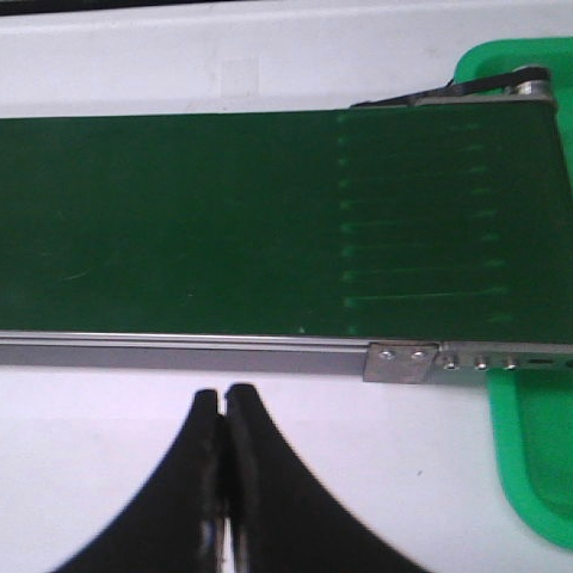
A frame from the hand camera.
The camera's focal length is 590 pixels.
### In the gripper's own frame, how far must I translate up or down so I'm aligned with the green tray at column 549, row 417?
12.4 cm down.

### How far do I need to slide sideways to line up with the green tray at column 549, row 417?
18.2 cm to the right.

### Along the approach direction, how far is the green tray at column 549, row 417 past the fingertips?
Approx. 19.0 cm.

